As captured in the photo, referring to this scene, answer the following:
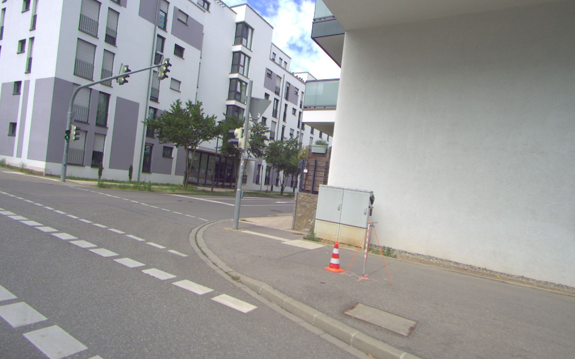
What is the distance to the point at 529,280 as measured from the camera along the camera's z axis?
7.11 m

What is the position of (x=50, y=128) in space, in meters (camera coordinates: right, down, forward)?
(-14.88, -3.08, 20.21)

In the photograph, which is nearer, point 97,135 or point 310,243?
point 310,243

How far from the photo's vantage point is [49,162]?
66.6 ft

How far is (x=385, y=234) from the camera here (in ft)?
29.5

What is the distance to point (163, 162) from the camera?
1085 inches

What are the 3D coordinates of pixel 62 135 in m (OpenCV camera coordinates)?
(-14.57, -2.72, 20.78)

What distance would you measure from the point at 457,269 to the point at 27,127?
86.8ft

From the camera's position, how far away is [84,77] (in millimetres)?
21801

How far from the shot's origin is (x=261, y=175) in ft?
131

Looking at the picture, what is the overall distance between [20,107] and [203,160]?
18.3 meters

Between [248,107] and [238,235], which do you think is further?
[248,107]

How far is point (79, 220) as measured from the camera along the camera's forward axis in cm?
783

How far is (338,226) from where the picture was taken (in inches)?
347

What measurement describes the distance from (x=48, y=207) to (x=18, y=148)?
18.0 metres

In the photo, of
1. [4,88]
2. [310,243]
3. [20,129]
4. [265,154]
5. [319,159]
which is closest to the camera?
[310,243]

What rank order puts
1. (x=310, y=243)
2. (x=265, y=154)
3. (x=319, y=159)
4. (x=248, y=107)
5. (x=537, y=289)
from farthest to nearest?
(x=265, y=154), (x=319, y=159), (x=248, y=107), (x=310, y=243), (x=537, y=289)

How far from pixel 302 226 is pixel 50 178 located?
16.5 metres

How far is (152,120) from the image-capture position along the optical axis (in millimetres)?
21923

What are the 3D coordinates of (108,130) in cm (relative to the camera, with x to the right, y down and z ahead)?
(-1302, -343, 2332)

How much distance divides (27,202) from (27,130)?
16298 millimetres

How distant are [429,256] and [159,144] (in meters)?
24.2

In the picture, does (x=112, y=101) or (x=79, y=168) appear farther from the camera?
(x=112, y=101)
